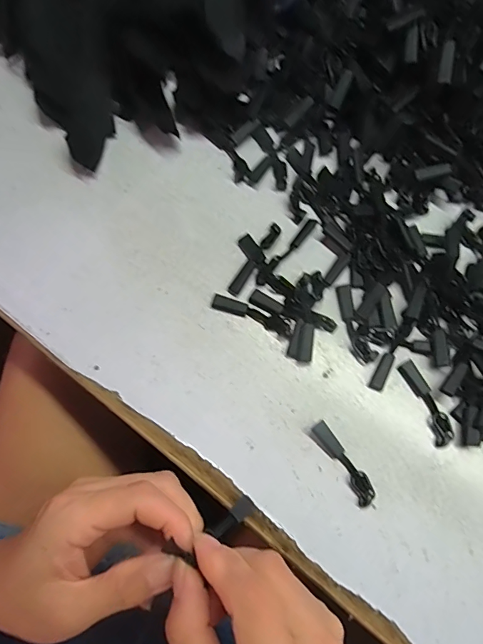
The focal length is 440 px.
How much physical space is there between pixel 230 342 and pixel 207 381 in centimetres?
2.9

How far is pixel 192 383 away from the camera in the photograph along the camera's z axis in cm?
27.4

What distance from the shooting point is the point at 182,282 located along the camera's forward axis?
0.978 ft

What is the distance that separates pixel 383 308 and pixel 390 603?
0.566 feet

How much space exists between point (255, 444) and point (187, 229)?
153mm

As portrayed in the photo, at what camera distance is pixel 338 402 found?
10.47 inches

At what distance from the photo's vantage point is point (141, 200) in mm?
320

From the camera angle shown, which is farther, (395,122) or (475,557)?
(395,122)

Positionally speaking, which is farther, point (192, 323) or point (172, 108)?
point (172, 108)

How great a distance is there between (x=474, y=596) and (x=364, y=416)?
0.116 metres

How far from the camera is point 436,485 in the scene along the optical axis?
245 mm

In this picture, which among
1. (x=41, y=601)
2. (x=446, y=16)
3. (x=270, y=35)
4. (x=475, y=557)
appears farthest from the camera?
(x=270, y=35)

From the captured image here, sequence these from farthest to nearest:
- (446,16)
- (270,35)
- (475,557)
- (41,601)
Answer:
(270,35), (446,16), (475,557), (41,601)

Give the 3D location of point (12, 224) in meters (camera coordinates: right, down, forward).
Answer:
(-0.159, -0.066, 0.327)

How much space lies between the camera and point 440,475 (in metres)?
0.247

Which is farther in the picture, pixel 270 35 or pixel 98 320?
pixel 270 35

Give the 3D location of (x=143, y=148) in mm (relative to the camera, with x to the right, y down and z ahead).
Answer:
(-70, -123, 337)

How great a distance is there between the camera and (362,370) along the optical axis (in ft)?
0.891

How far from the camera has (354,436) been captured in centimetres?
25.8

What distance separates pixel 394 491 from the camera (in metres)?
0.246

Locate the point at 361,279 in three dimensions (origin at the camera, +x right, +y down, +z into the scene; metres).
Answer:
(0.079, -0.027, 0.289)

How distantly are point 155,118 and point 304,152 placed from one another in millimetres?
112

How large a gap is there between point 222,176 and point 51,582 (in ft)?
0.873
